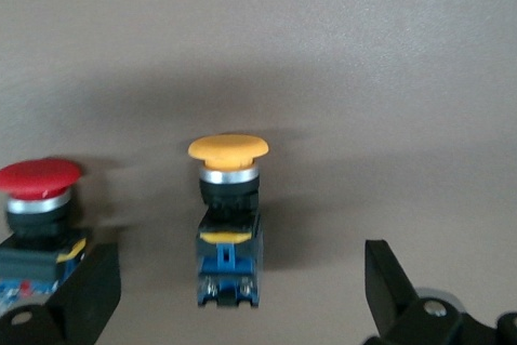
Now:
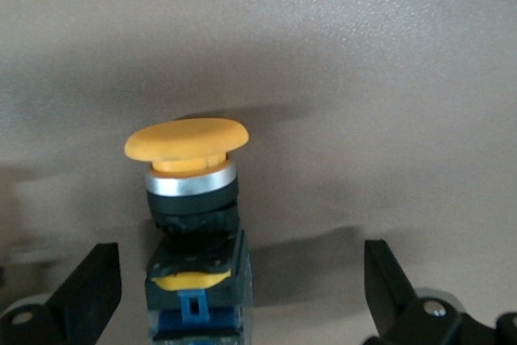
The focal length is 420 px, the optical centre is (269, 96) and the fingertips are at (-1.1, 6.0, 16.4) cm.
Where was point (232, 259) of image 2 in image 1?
[253, 227]
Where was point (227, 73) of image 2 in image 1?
[259, 99]
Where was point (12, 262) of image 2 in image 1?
[99, 225]
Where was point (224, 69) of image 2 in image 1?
[255, 101]
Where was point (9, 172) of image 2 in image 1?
[104, 162]
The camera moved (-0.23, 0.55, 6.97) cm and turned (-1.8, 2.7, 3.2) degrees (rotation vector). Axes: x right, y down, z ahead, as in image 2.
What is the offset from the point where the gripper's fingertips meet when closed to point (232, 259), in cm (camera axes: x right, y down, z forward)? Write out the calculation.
In image 1: (253, 227)
Lens distortion: small
Without the rotation = (253, 227) rotated by (1.8, -2.7, -3.2) degrees = (240, 214)
Parallax in y = 214 - 259 = -45 px
Pixels from centre = 214 - 96 = 118 px
Depth = (focal length * move down - pixels from centre * move ahead) / parallax = (420 * 0.55 - 118 * 6.97) / (-45) = (231 - 822.46) / (-45) = -591.46 / (-45) = 13.1 cm
Right of the camera = (x - centre x) * depth / focal length = (232 - 269) * 13.1 / 420 = -1.2 cm
Down from the camera = (y - centre y) * depth / focal length = (259 - 96) * 13.1 / 420 = 5.1 cm
Offset = (right, down, depth) - fingertips = (-1.2, 5.1, 13.1) - (-1.1, 6.0, 16.4) = (-0.1, -0.9, -3.3) cm
Would closing now pinch that exact spot? maybe
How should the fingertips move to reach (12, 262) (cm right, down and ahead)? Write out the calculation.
In image 1: (99, 225)
Lens distortion: small
Without the rotation = (99, 225) rotated by (1.8, -2.7, -3.2) degrees = (85, 223)
Parallax in x = 85 - 12 = 73 px
Pixels from centre = 85 - 269 = -184 px
Depth = (focal length * move right - pixels from centre * move ahead) / parallax = (420 * (-0.23) - (-184) * 6.97) / 73 = (-96.6 - (-1282.48)) / 73 = 1185.88 / 73 = 16.2 cm
Right of the camera: about -10.1 cm
Down from the camera: about 6.5 cm
Offset = (right, down, depth) - fingertips = (-10.1, 6.5, 16.2) - (-1.1, 6.0, 16.4) = (-9.0, 0.5, -0.2) cm
Would closing now pinch that exact spot? no
